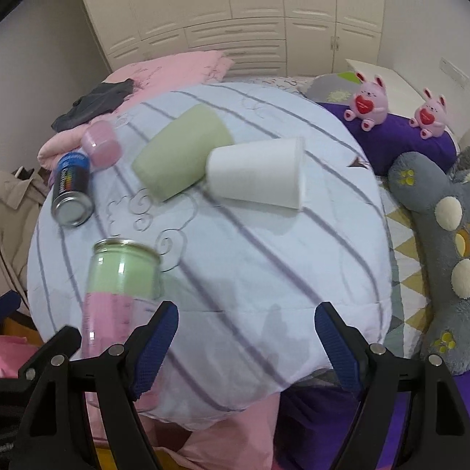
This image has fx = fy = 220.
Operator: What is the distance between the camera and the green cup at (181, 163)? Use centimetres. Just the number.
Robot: 20.9
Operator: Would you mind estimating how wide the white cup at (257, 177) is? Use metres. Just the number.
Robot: 0.057
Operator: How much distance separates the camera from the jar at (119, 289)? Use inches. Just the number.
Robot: 5.7
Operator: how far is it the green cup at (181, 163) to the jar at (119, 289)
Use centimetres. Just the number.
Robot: 13.6
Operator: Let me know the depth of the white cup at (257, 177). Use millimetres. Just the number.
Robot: 183
